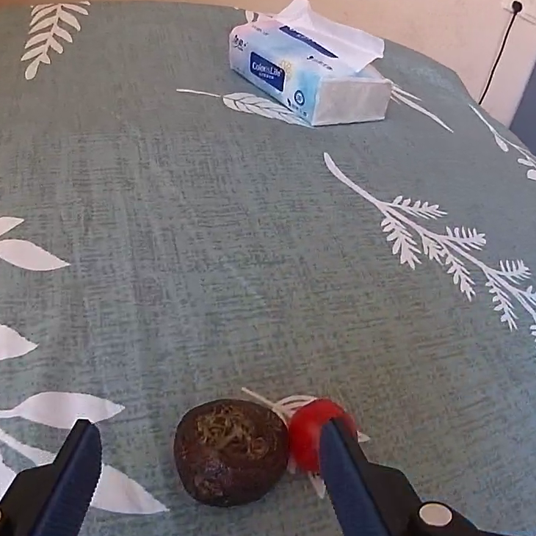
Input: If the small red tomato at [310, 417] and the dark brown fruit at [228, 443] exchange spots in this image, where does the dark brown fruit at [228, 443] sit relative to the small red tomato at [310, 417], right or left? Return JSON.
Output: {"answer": "right"}
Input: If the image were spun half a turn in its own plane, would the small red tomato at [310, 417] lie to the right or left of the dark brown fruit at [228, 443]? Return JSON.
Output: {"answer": "left"}
